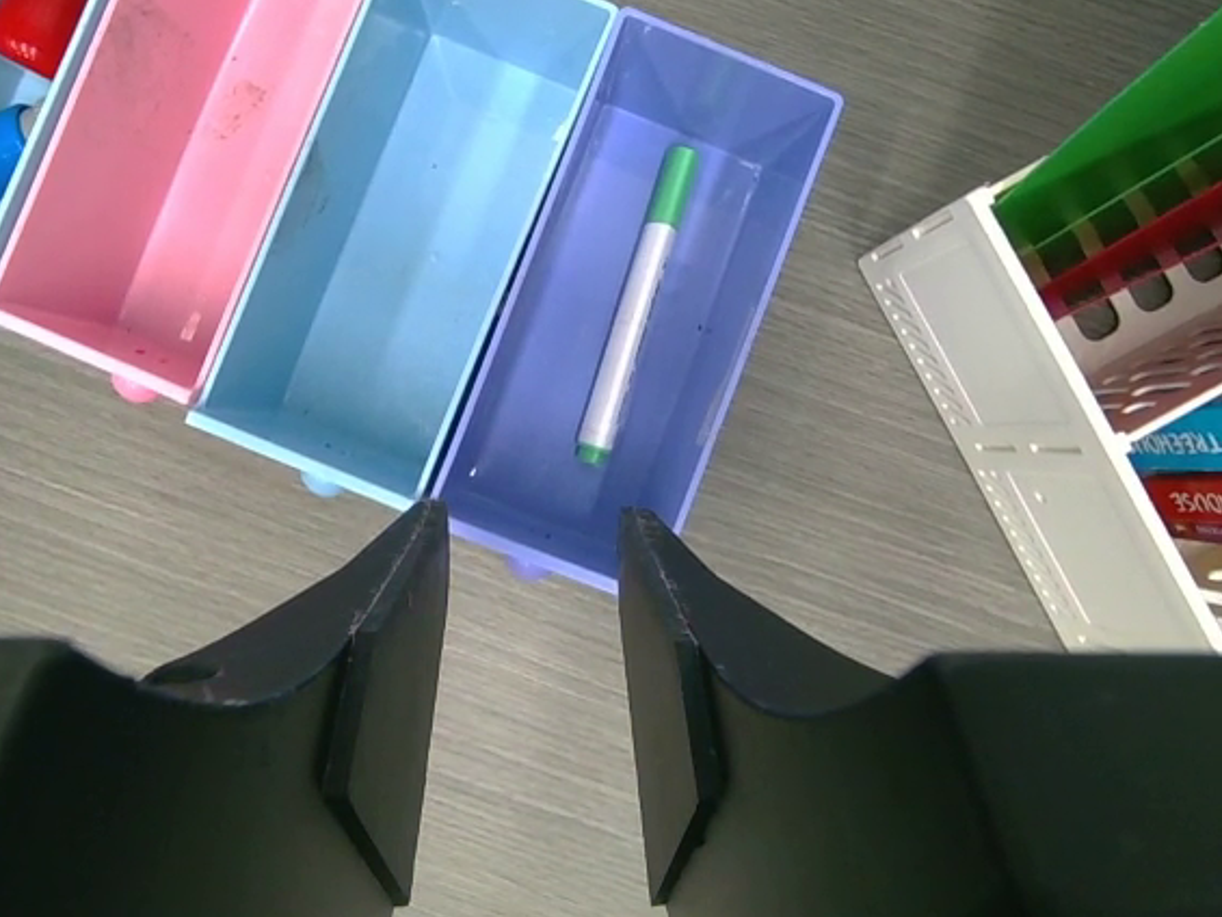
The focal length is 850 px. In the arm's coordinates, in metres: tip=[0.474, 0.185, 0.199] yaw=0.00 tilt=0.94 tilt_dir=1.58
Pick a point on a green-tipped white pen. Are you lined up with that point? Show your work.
Green-tipped white pen: pixel (669, 197)
Going straight down, the gripper lands at: (542, 500)
Gap right in the image ≈ 0.045 m
Gap up in the image ≈ 0.111 m
Image right, in the arm's axes = (cos(yaw), sin(yaw)) = (cos(0.00), sin(0.00)) = (1.000, 0.000)
Image up, in the arm's axes = (-sin(yaw), cos(yaw)) = (0.000, 1.000)
Move = gap right × image right + gap up × image up = 0.045 × (1.000, 0.000) + 0.111 × (0.000, 1.000) = (0.045, 0.111) m
Target = tip + move = (0.474, 0.185) + (0.045, 0.111) = (0.519, 0.296) m
Distance to move = √(0.045² + 0.111²) = 0.120 m
Lined up (within 0.02 m)? 0.120 ≥ 0.02, so no
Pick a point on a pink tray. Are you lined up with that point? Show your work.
Pink tray: pixel (213, 55)
Going straight down, the gripper lands at: (542, 500)
Gap right in the image ≈ -0.127 m
Gap up in the image ≈ 0.167 m
Image right, in the arm's axes = (cos(yaw), sin(yaw)) = (cos(0.00), sin(0.00)) = (1.000, 0.000)
Image up, in the arm's axes = (-sin(yaw), cos(yaw)) = (0.000, 1.000)
Move = gap right × image right + gap up × image up = -0.127 × (1.000, 0.000) + 0.167 × (0.000, 1.000) = (-0.127, 0.167) m
Target = tip + move = (0.474, 0.185) + (-0.127, 0.167) = (0.347, 0.352) m
Distance to move = √((-0.127)² + 0.167²) = 0.210 m
Lined up (within 0.02 m)? 0.210 ≥ 0.02, so no
